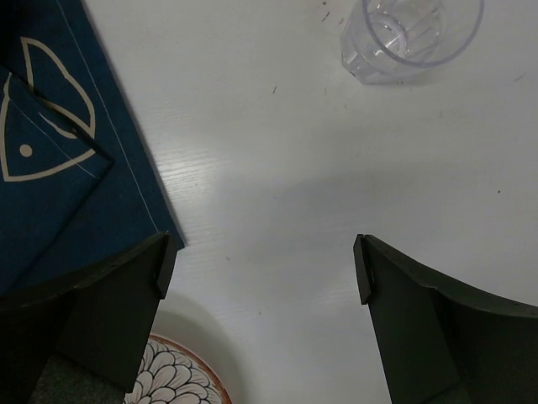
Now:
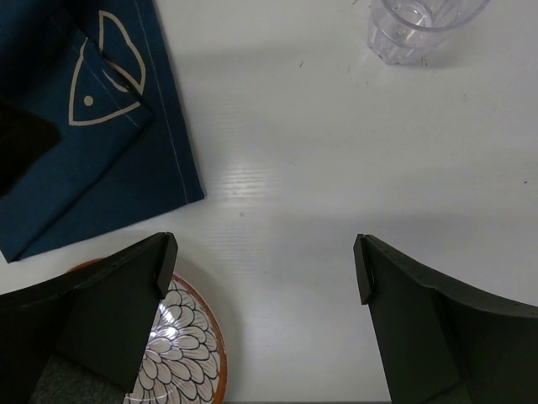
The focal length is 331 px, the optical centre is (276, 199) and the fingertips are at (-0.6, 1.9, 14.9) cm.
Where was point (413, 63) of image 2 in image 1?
[389, 82]
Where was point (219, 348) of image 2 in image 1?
out of view
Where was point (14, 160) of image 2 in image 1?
out of view
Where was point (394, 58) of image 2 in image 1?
[371, 79]
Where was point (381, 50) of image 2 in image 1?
[357, 71]
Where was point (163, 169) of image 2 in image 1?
[133, 222]
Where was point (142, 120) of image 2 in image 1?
[100, 170]
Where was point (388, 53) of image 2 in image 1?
[365, 74]
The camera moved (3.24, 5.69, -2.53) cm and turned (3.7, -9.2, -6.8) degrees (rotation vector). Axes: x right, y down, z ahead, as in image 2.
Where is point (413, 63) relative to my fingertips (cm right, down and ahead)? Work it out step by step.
Same point in image 1: (389, 82)
Lens distortion: small
With the camera's turn undone = (389, 82) rotated by (-3.7, 9.2, 6.8) degrees = (462, 116)
Parallax in y = 116 - 63 = 53 px
Pixels from centre = 116 - 199 = -83 px
Depth = (focal length · move down - pixels from centre · move ahead) / parallax = (331 · 5.69 - (-83) · (-2.53)) / 53 = (1883.39 - 209.99) / 53 = 1673.4 / 53 = 31.6 cm
Right of the camera ≈ 13.2 cm
Down from the camera ≈ -13.1 cm
From the fingertips = (right, down, depth) - fingertips = (13.2, -13.1, 31.6) - (-0.6, 1.9, 14.9) = (13.8, -15.0, 16.7) cm
Between the fingers? no
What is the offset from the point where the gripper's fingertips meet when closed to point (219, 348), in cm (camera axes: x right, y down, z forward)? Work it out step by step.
Same point in image 1: out of view, so can't triangulate
Depth ≈ 30.9 cm
Right of the camera = (x - centre x) · depth / focal length = (219 - 276) · 30.9 / 331 = -5.3 cm
Down from the camera = (y - centre y) · depth / focal length = (348 - 199) · 30.9 / 331 = 13.9 cm
From the fingertips = (right, down, depth) - fingertips = (-5.3, 13.9, 30.9) - (-0.6, 1.9, 14.9) = (-4.7, 12.0, 16.0) cm
Between the fingers? no
